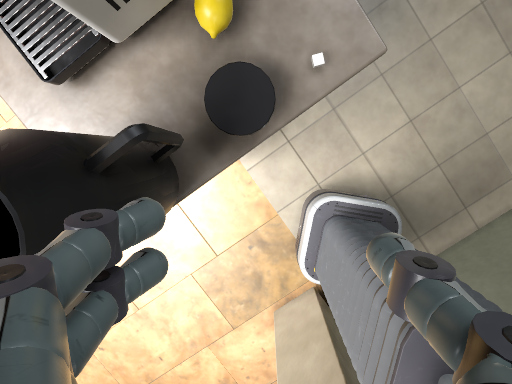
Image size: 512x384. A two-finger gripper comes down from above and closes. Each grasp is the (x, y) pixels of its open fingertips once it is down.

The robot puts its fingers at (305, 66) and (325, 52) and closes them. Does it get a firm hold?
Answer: Yes

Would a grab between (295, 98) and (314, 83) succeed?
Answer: No

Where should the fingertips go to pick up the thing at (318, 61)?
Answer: [[304, 64], [331, 57]]

